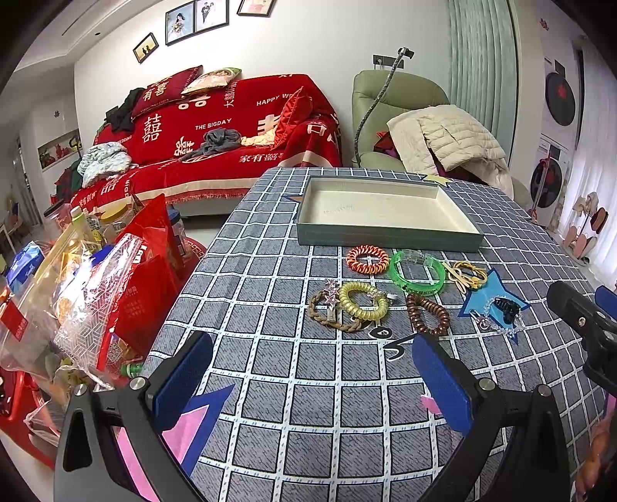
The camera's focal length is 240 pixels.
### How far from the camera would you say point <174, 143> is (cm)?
Looks like 150.8 centimetres.

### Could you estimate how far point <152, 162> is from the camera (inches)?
Roughly 61.4 inches from the viewpoint.

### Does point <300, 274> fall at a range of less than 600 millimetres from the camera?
Yes

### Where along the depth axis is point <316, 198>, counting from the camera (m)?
Roughly 0.457 metres.

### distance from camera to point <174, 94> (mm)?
1305 millimetres or so.

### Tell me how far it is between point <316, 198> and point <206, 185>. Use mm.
It's about 969 millimetres.

